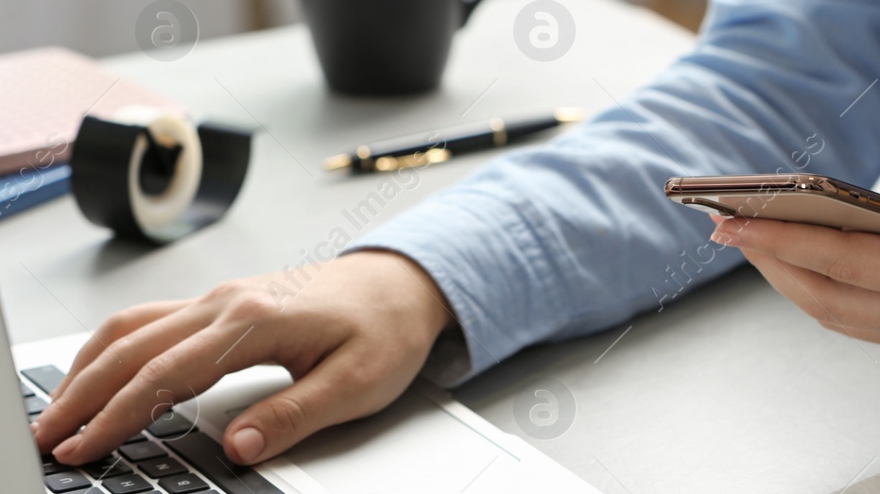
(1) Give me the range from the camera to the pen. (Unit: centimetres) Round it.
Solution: 110 centimetres
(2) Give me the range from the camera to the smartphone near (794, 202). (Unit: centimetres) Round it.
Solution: 75 centimetres
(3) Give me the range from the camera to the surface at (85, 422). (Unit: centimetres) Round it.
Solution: 81 centimetres
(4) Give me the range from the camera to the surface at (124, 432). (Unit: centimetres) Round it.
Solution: 80 centimetres
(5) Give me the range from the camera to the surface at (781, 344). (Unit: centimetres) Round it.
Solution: 91 centimetres
